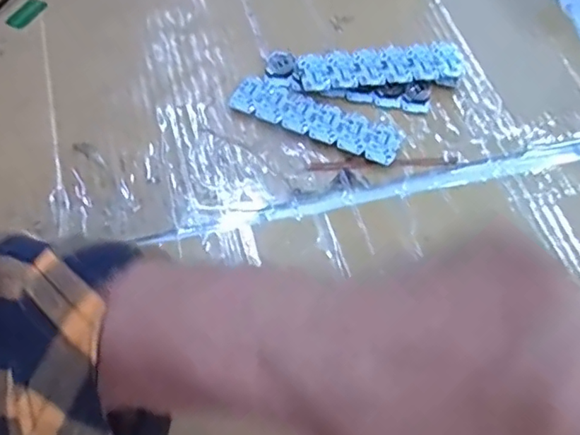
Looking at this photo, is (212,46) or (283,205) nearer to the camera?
(283,205)

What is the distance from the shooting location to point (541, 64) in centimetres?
37.5

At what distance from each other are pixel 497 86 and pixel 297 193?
0.519 ft

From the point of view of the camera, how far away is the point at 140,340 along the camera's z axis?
7.12 inches

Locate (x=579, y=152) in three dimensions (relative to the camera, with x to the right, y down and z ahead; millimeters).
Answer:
(182, -41, 340)

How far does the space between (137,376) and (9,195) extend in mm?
179

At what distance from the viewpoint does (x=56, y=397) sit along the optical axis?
0.18m

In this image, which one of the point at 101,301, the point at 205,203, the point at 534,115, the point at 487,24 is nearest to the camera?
the point at 101,301

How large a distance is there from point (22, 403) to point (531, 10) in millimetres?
407

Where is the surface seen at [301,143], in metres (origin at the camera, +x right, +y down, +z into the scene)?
(0.007, -0.045, 0.333)

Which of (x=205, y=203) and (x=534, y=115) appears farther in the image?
(x=534, y=115)

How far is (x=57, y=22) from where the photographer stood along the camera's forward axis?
14.88 inches

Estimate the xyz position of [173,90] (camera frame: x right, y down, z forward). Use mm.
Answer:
(-74, -81, 345)

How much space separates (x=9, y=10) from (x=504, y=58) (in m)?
0.34

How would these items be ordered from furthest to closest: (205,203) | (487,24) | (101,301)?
(487,24) → (205,203) → (101,301)

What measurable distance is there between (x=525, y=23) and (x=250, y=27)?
0.20m

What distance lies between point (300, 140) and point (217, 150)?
5.1 cm

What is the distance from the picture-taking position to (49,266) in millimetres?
202

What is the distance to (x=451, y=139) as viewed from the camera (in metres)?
0.34

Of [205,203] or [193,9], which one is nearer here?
[205,203]

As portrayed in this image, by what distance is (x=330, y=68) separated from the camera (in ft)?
1.15

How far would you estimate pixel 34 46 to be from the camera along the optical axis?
0.36 metres

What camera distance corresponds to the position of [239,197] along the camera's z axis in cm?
31.6
